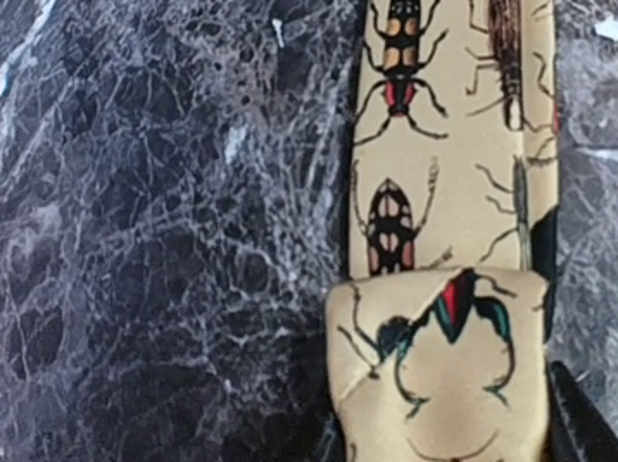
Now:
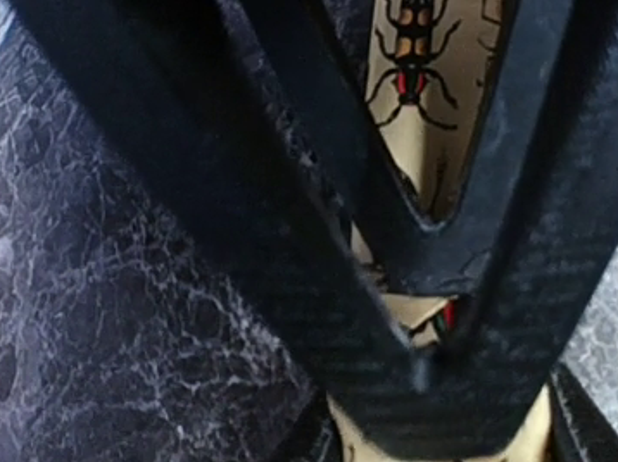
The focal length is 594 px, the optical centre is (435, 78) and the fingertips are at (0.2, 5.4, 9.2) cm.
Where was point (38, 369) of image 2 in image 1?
[85, 331]
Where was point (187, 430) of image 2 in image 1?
[235, 383]
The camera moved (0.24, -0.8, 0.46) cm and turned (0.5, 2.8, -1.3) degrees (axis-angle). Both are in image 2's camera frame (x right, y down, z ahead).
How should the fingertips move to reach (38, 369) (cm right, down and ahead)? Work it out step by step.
In image 1: (85, 331)
Lens distortion: too large to triangulate
Estimated depth ≈ 9.5 cm
Right of the camera ≈ -8.4 cm
Down from the camera ≈ 6.1 cm
From the fingertips = (right, down, depth) - fingertips = (-8.4, 6.1, 9.5) - (0.2, 5.4, 9.2) = (-8.6, 0.7, 0.3) cm
Between the fingers? no
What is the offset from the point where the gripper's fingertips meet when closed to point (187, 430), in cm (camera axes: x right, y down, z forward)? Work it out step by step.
In image 1: (235, 383)
Lens distortion: too large to triangulate
Estimated depth ≈ 9.2 cm
Right of the camera ≈ -4.7 cm
Down from the camera ≈ 6.7 cm
From the fingertips = (right, down, depth) - fingertips = (-4.7, 6.7, 9.2) - (0.2, 5.4, 9.2) = (-4.9, 1.3, 0.0) cm
Between the fingers? maybe
